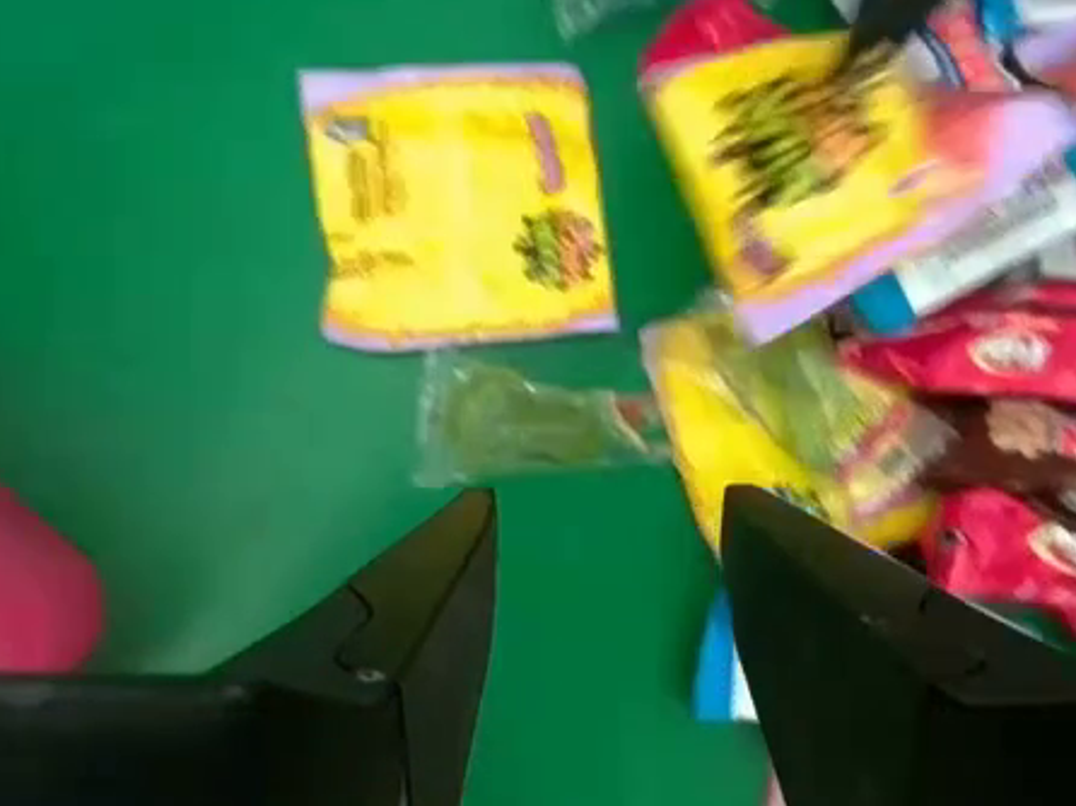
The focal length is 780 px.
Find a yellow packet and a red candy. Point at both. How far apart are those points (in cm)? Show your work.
Yellow packet: at (449, 148), depth ≈ 21.5 cm
Red candy: at (1050, 341), depth ≈ 20.2 cm
Difference in the image plane ≈ 16.7 cm
Depth difference = 21.5 − 20.2 = 1.3 cm
Distance = √(difference in the image plane² + depth difference²) = √(16.7² + 1.3²) = 16.8 cm
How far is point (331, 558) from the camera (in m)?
0.207
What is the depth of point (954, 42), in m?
0.215
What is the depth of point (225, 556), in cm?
20.6
